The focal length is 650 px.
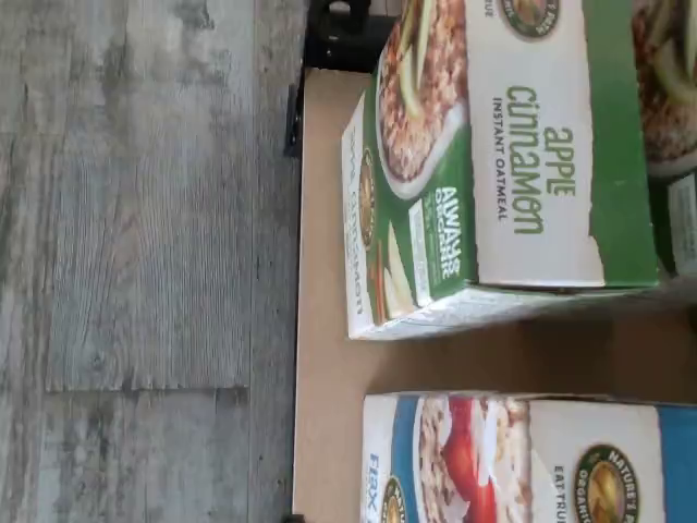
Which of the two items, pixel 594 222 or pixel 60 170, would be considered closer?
pixel 594 222

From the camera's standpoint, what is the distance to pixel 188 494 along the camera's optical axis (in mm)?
435

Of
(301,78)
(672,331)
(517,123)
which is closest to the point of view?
(517,123)

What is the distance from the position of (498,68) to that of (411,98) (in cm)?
4.4

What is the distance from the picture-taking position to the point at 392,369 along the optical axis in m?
0.393

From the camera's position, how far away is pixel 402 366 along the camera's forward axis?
39.4cm

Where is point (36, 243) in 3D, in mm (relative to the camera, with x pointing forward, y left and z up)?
(452, 220, 20)

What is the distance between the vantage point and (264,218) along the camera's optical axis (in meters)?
0.480

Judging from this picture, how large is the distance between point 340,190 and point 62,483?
25.9 cm

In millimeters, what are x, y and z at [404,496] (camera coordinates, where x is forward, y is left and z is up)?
(286, -20, -97)

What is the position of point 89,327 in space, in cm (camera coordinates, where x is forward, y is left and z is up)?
(44.6, 18.1, -3.6)

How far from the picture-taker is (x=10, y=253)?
17.65 inches

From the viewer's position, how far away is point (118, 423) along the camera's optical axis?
437mm

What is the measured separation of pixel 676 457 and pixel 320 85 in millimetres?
305

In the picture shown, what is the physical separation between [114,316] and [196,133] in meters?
0.144

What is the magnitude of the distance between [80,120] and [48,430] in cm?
21.6

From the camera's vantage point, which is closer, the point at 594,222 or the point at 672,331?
the point at 594,222

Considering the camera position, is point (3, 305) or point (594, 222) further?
point (3, 305)

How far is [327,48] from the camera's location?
411mm

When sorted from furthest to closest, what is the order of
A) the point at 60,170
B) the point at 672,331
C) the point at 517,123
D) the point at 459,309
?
1. the point at 60,170
2. the point at 672,331
3. the point at 459,309
4. the point at 517,123

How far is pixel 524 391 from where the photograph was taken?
1.318 ft

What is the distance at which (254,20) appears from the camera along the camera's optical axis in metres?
0.509

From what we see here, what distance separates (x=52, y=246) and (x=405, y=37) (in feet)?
1.013
